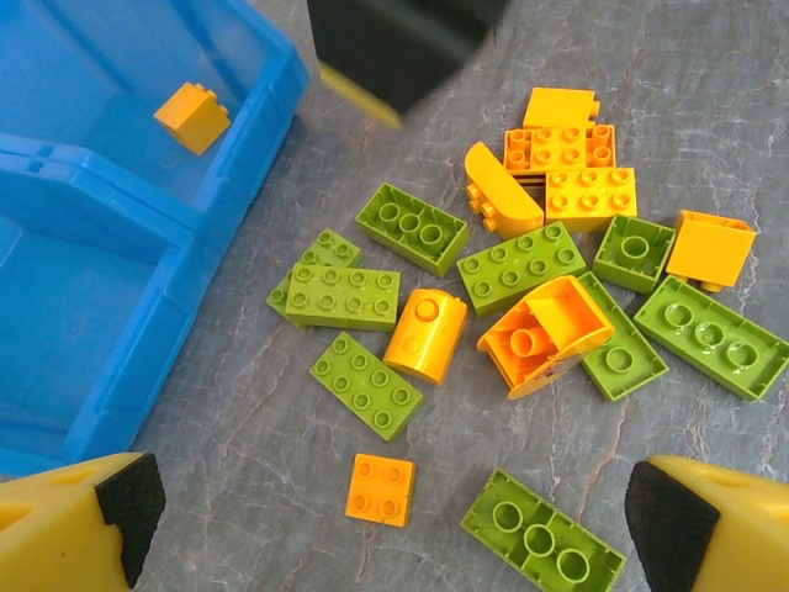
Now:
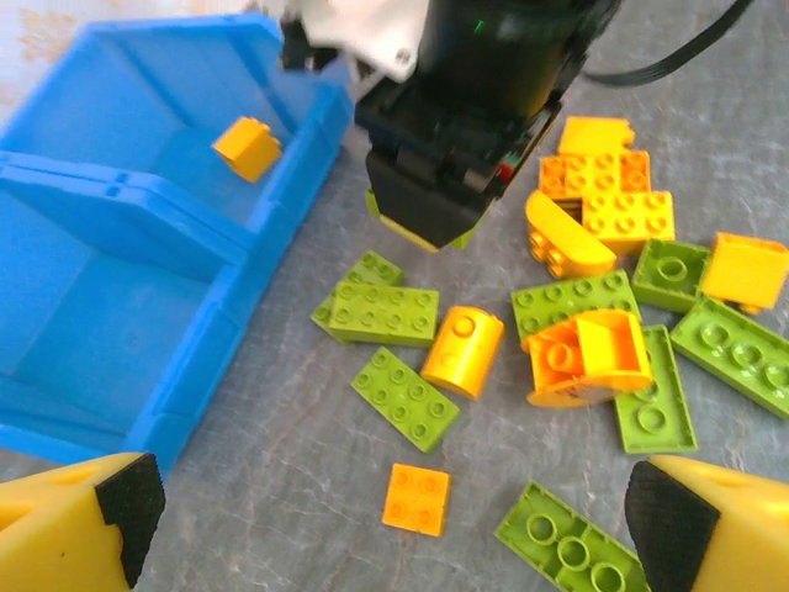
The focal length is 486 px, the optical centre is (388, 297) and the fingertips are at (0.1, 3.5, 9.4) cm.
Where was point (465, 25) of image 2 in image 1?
out of view
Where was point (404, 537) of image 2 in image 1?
[368, 528]
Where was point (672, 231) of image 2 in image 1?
[635, 208]
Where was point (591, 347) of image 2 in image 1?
[552, 325]
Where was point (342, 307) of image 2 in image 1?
[298, 291]
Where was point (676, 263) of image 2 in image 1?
[639, 241]
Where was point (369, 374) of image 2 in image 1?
[328, 360]
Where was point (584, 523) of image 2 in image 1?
[550, 510]
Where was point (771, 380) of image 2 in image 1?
[731, 359]
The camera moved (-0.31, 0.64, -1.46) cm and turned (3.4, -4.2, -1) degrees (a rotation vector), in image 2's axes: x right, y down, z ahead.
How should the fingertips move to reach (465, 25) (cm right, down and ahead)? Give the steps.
Match in image 1: out of view, so can't triangulate
Depth by eye ≈ 16.0 cm
Right of the camera = (x − centre x) × depth / focal length = (465 − 388) × 16.0 / 486 = 2.5 cm
Down from the camera = (y − centre y) × depth / focal length = (25 − 297) × 16.0 / 486 = -9.0 cm
From the fingertips = (right, down, depth) − fingertips = (2.5, -9.0, 16.0) − (0.1, 3.5, 9.4) = (2.4, -12.5, 6.6) cm
Between the fingers? no
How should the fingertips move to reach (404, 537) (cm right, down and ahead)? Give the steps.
Match in image 1: (368, 528)
Lens distortion: small
With the camera's turn undone = (368, 528) rotated by (-3.4, 4.2, 1) degrees = (399, 564)
Parallax in y = 564 − 537 = 27 px
Pixels from centre = 564 − 297 = 267 px
Depth = (focal length × move down − pixels from centre × move ahead) / parallax = (486 × 0.64 − 267 × (-1.46)) / 27 = (311.04 − (-389.82)) / 27 = 700.86 / 27 = 26.0 cm
Right of the camera = (x − centre x) × depth / focal length = (404 − 388) × 26.0 / 486 = 0.9 cm
Down from the camera = (y − centre y) × depth / focal length = (537 − 297) × 26.0 / 486 = 12.8 cm
From the fingertips = (right, down, depth) − fingertips = (0.9, 12.8, 26.0) − (0.1, 3.5, 9.4) = (0.8, 9.3, 16.6) cm
Between the fingers? no
